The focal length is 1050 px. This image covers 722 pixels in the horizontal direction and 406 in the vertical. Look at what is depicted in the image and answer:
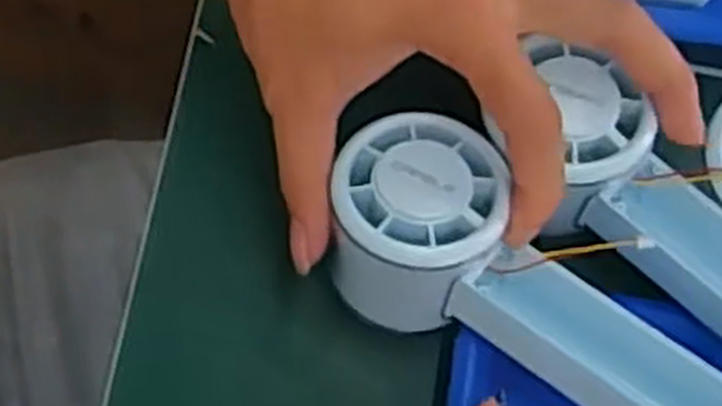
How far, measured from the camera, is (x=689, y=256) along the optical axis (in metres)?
0.362

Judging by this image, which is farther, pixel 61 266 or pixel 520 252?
pixel 61 266

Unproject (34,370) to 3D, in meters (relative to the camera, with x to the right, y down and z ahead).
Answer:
(-0.159, 0.082, 0.506)

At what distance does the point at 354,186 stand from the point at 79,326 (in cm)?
22.4

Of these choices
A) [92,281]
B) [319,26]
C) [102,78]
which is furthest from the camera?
[102,78]

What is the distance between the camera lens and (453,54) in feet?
1.045

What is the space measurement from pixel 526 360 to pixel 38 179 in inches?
12.30

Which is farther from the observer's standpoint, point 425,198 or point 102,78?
point 102,78

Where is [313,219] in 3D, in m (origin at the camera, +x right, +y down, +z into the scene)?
(-0.016, 0.005, 0.346)

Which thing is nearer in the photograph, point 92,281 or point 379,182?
point 379,182

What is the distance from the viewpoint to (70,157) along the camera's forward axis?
0.578 meters

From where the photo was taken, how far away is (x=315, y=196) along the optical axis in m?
0.344

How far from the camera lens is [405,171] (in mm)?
339

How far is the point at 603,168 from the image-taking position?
34.5cm

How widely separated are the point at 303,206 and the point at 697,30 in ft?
0.559

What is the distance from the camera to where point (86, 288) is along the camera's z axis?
0.506m

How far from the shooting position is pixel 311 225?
0.347 m

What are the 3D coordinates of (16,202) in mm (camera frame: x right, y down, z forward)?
(-181, 0, 543)

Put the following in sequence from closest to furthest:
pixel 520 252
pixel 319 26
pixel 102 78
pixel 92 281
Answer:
pixel 319 26 → pixel 520 252 → pixel 92 281 → pixel 102 78

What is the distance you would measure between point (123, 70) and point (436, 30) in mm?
837

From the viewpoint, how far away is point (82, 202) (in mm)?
538

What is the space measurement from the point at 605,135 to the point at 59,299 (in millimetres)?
282
